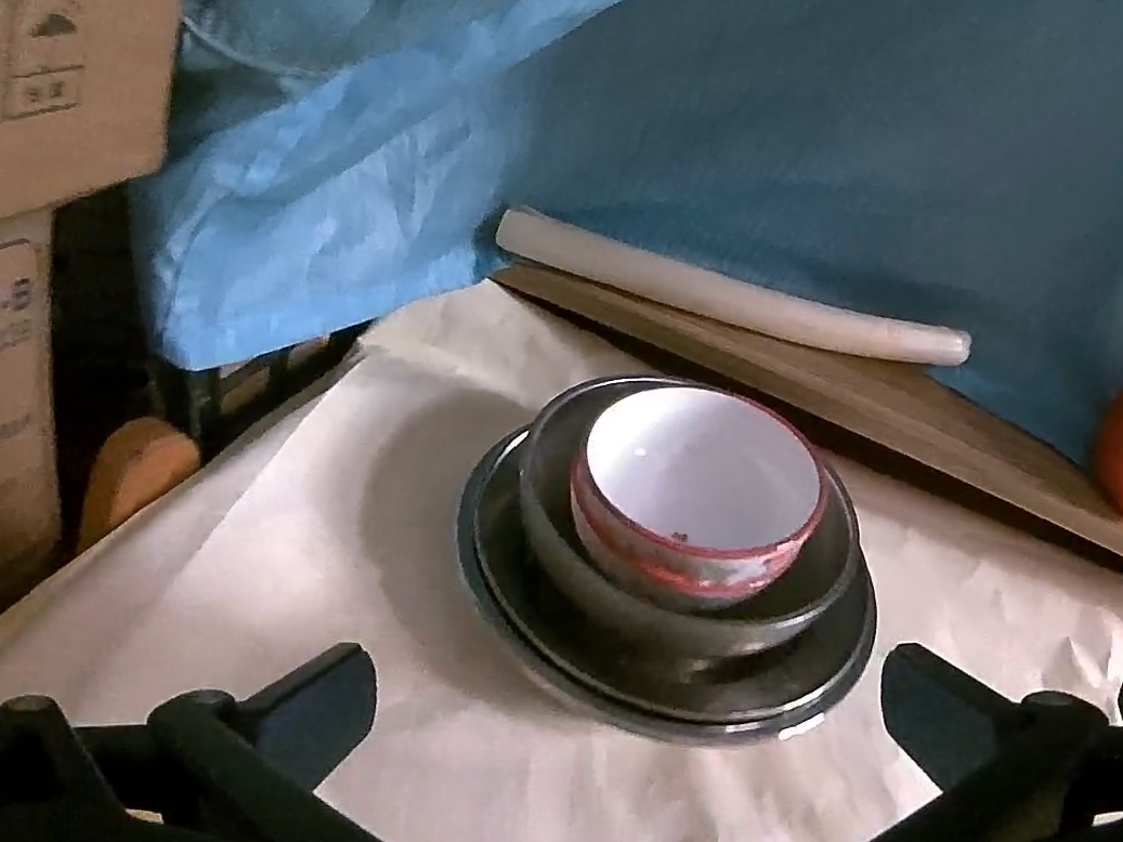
If the robot picked up the wooden board at (887, 403), it would carry it to the red-and-white bowl at (701, 496) by moving it to the left in the frame.
the on-screen vertical direction for getting the wooden board at (887, 403) to the metal bowl at (826, 564) is down
To be horizontally centred in the photo, the metal bowl at (826, 564) would need to move left.
